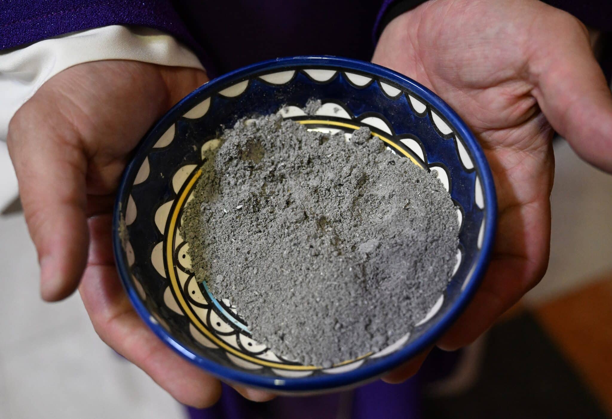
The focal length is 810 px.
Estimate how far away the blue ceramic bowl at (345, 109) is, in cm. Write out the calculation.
Edge pixels: (112, 224), (495, 224)
True span ≈ 16.5 cm
Span in the image = 495 - 112 = 383 px
Depth = focal length × true span / span in the image = 810 × 16.5 / 383 = 34.9 cm
